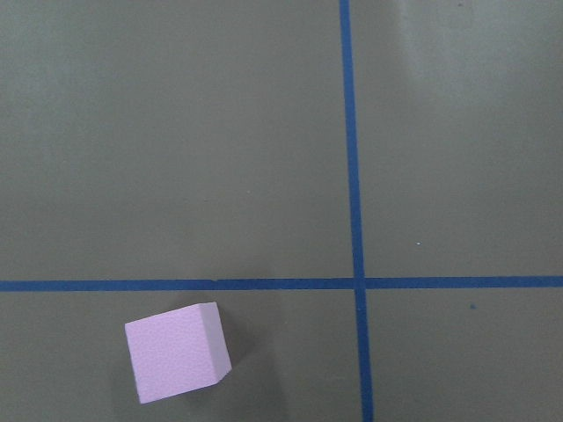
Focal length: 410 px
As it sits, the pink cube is 6.5 cm tall.
